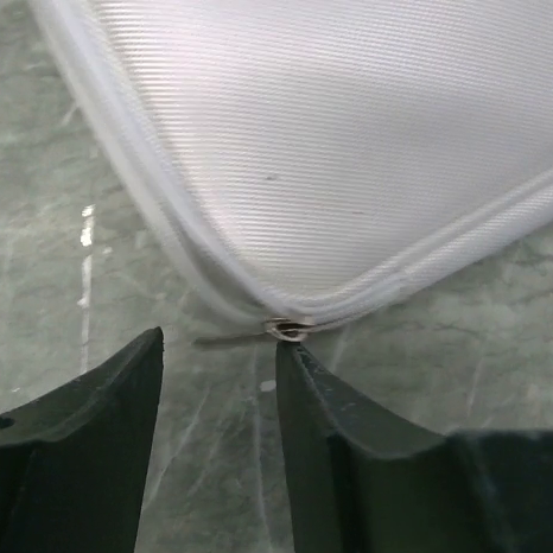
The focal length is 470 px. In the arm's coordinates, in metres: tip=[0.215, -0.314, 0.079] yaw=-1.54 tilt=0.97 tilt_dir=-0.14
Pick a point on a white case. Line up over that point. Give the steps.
White case: pixel (322, 154)
Where the gripper would land: (192, 336)
Error right in the picture ~ 0.023 m
Error up in the picture ~ 0.053 m
Picture right, in the arm's axes = (cos(yaw), sin(yaw)) = (cos(-1.54), sin(-1.54)) = (0.031, -1.000)
Picture up, in the arm's axes = (-sin(yaw), cos(yaw)) = (1.000, 0.031)
Move = error right * picture right + error up * picture up = 0.023 * (0.031, -1.000) + 0.053 * (1.000, 0.031) = (0.054, -0.021) m
Target = tip + move = (0.215, -0.314) + (0.054, -0.021) = (0.269, -0.335) m
Distance to move = sqrt(0.054**2 + (-0.021)**2) = 0.058 m
Already lined up (within 0.02 m)? 0.058 >= 0.02, so no
